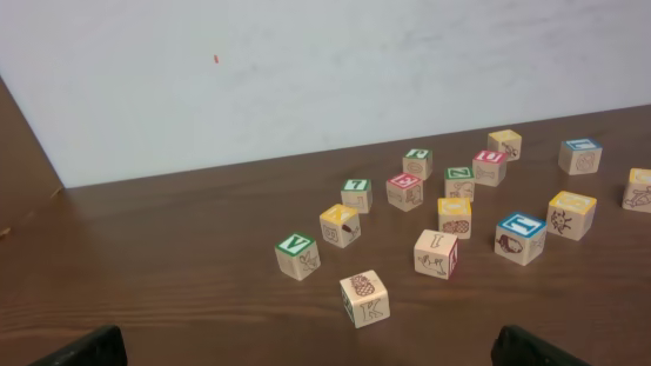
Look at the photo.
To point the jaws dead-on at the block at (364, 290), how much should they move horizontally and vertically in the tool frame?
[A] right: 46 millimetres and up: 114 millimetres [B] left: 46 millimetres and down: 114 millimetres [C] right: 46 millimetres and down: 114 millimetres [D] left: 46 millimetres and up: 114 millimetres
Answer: [C]
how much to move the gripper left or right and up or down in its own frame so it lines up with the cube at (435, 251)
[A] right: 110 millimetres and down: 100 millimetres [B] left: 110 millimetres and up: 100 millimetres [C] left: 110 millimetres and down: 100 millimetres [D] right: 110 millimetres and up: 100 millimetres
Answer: [A]
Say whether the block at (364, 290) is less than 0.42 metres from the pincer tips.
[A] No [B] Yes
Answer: [B]
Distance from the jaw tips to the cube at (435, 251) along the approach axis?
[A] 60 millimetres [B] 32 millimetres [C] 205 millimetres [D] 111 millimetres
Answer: [C]
